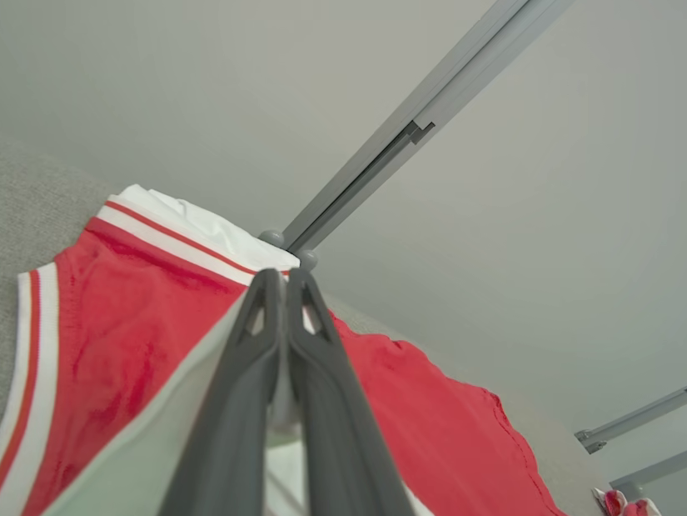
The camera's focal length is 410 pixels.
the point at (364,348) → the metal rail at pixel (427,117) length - 36.5 centimeters
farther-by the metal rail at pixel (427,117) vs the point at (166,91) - 8.7 centimeters
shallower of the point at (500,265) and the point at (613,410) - The point at (500,265)
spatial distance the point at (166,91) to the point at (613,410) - 129.6 centimeters
